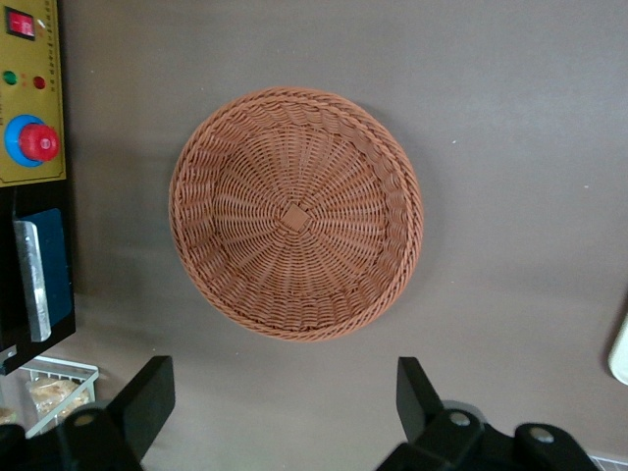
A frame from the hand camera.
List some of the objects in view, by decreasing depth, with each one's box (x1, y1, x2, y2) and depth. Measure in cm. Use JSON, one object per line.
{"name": "white plastic object", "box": [21, 356, 99, 438], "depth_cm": 60.1}
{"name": "bread in plastic bag", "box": [27, 377, 89, 418], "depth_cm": 59.6}
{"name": "brown wicker basket", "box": [170, 87, 423, 341], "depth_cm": 46.7}
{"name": "yellow control box", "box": [0, 0, 66, 186], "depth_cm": 41.3}

